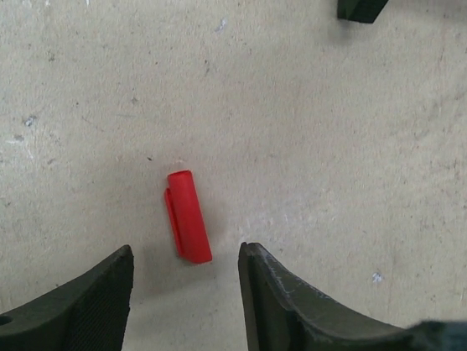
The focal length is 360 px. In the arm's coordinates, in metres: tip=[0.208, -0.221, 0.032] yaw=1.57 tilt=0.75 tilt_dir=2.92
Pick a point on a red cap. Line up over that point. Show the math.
Red cap: pixel (187, 215)
Spot straight below the gripper: (188, 241)
Gap right in the image ≈ 0.000 m
Gap up in the image ≈ 0.012 m
Image right, in the arm's axes = (cos(yaw), sin(yaw)) = (cos(1.57), sin(1.57)) = (0.001, 1.000)
Image up, in the arm's axes = (-sin(yaw), cos(yaw)) = (-1.000, 0.001)
Move = gap right × image right + gap up × image up = 0.000 × (0.001, 1.000) + 0.012 × (-1.000, 0.001) = (-0.012, 0.000) m
Goal = tip + move = (0.208, -0.221) + (-0.012, 0.000) = (0.196, -0.221) m
Length of the move = √((-0.012)² + 0.000²) = 0.012 m
Lined up before the move (within 0.02 m)? 0.012 < 0.02, so yes
